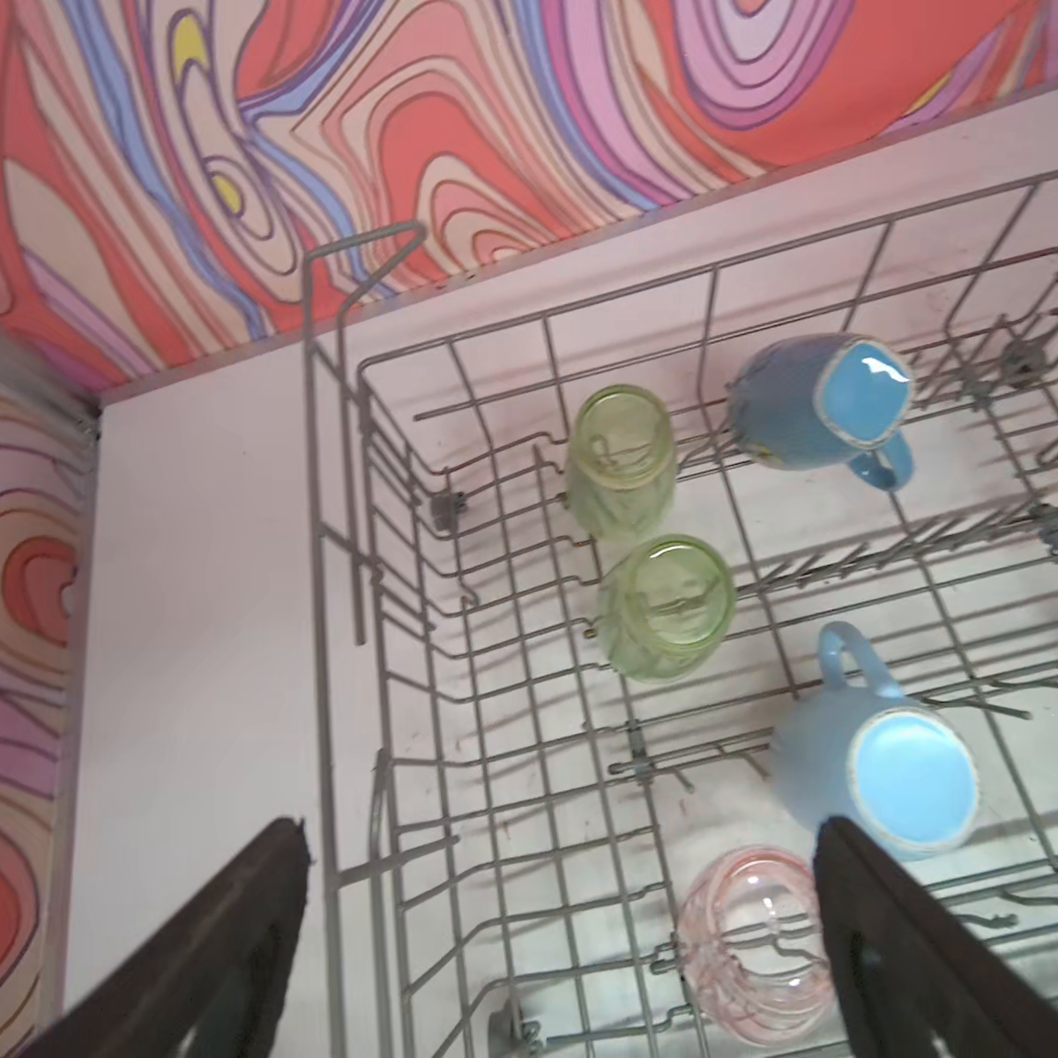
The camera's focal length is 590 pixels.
Sorting by position in the frame with the lowest in the image listed first, which of the patterned blue mug at (821, 394) or the plain light-blue mug at (874, 762) comes first?
A: the patterned blue mug
B: the plain light-blue mug

B

To centre the plain light-blue mug at (874, 762) by extending the frame, which side should I extend, left or right?
A: left
B: right

B

Would the NumPy slice img[:, img.shape[1] // 2:] include the plain light-blue mug at (874, 762)?
A: no
B: yes

B

